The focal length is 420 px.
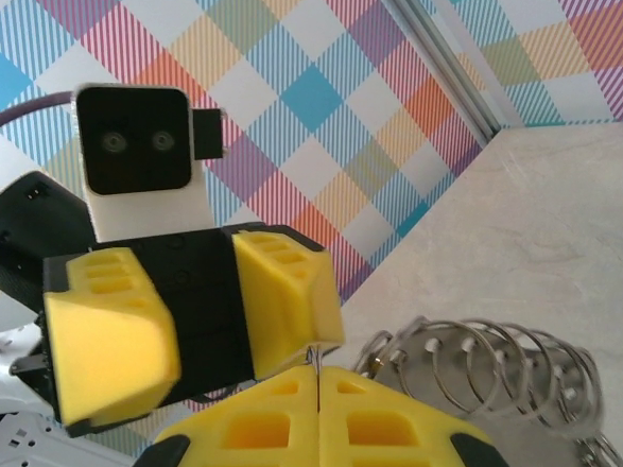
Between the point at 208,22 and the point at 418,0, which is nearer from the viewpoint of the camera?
the point at 208,22

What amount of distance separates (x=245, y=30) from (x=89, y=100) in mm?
606

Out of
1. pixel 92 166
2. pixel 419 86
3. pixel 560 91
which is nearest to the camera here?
pixel 92 166

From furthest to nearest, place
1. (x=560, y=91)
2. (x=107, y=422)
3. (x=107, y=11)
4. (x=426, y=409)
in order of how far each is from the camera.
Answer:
(x=560, y=91) → (x=107, y=11) → (x=107, y=422) → (x=426, y=409)

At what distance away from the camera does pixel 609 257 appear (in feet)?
1.528

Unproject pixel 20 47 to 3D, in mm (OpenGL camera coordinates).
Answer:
(-417, 267, -591)

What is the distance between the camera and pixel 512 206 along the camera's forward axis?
637 mm

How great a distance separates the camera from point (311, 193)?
77.5 cm

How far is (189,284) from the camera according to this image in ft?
0.567

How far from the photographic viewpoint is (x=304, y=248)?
0.149 m

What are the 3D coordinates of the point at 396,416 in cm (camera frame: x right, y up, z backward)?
(1.4, -3.1, -7.0)

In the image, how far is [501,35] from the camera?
672 mm

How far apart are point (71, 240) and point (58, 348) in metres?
0.142

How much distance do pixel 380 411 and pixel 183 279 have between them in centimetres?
12.0

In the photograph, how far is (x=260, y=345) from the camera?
0.155 metres

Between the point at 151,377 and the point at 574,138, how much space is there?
73.4 centimetres

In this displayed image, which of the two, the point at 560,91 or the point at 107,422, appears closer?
the point at 107,422

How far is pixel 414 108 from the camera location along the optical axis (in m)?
0.816

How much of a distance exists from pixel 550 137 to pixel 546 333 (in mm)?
403

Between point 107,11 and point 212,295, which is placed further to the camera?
point 107,11

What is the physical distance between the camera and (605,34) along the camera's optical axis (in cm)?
54.4

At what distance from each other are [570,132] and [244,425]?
75.7 cm

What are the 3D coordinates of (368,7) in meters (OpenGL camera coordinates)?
(0.104, 0.408, -0.747)
